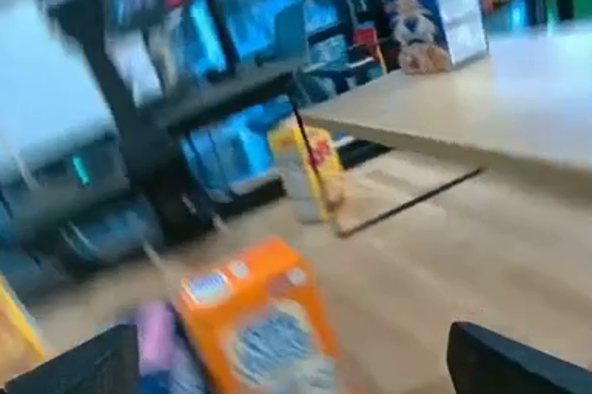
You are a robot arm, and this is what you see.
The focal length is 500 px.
how far the orange box at (250,308) from gripper fingers
A rough figure will do.
=> About 17 centimetres.
